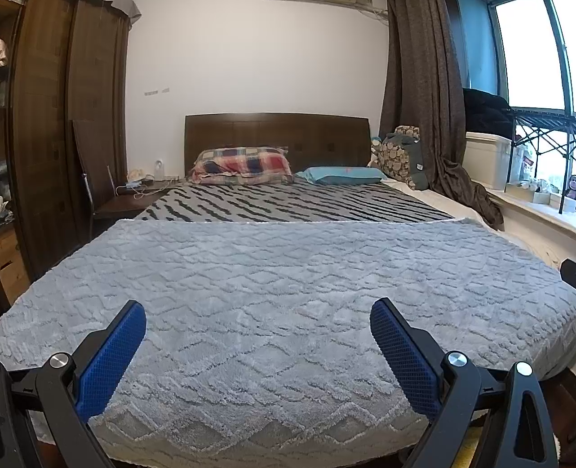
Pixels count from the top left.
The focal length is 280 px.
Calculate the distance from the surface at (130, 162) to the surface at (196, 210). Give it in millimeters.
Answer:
They're about 1329 mm apart.
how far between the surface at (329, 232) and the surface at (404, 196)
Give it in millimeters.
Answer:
They're about 910 mm apart.
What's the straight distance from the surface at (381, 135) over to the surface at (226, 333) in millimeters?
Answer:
Close to 2208 mm.
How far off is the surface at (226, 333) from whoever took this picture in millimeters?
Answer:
412 mm or so.
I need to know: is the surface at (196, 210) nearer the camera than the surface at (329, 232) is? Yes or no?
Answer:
No.
